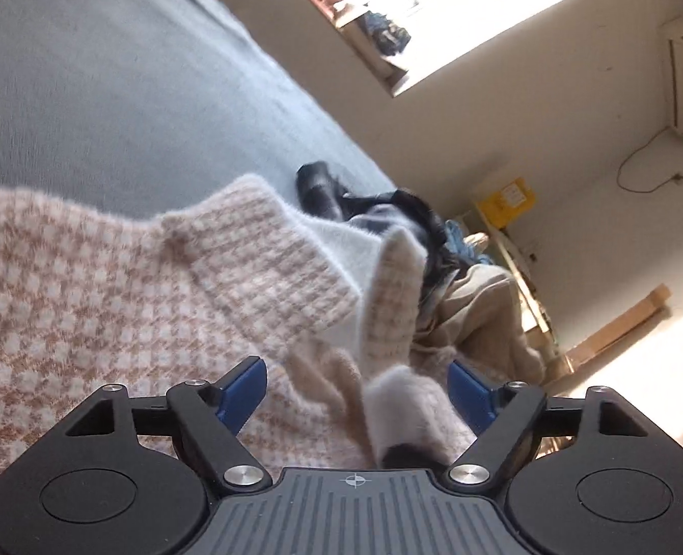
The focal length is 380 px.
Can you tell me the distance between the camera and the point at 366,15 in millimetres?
1300

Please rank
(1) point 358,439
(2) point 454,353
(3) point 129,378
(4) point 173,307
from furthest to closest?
(2) point 454,353
(1) point 358,439
(4) point 173,307
(3) point 129,378

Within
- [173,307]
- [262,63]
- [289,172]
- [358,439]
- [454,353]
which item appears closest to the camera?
[173,307]

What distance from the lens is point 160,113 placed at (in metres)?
0.283

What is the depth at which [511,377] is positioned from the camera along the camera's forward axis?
395mm

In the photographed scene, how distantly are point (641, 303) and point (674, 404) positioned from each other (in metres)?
0.534

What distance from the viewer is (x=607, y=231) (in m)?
1.747

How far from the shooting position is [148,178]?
237 millimetres

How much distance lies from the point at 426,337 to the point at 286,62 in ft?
4.124

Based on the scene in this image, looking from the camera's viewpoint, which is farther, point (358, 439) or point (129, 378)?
point (358, 439)

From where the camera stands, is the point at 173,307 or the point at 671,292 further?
the point at 671,292

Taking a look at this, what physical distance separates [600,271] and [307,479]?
2144 mm

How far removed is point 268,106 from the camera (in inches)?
20.37

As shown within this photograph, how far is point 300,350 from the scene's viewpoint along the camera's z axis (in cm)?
24.0

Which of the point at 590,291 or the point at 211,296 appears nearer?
the point at 211,296

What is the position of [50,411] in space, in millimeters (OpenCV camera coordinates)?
(-110, 50, 106)

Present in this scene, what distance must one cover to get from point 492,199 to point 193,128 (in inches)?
67.25

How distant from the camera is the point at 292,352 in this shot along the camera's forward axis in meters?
0.234

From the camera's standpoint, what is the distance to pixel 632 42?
4.149 feet

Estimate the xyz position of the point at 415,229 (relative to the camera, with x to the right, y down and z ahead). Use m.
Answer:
(0.082, -0.053, 0.413)

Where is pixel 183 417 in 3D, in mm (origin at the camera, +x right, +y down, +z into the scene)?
(-38, 33, 80)

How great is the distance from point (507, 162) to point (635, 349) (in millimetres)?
1156

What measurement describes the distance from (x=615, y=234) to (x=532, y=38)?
1147 millimetres
